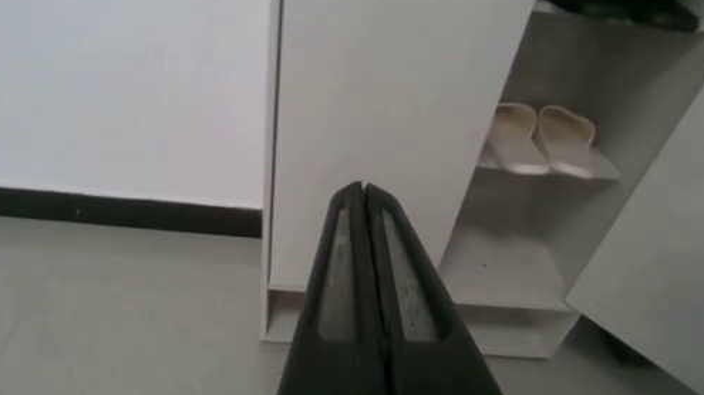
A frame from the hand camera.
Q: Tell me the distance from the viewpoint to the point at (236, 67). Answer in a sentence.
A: Measured from the camera, the point at (236, 67) is 75.4 cm away.
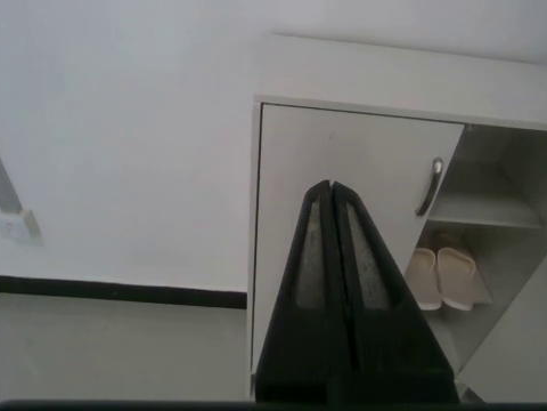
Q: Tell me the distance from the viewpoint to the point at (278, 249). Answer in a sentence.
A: Measured from the camera, the point at (278, 249) is 54.2 cm away.
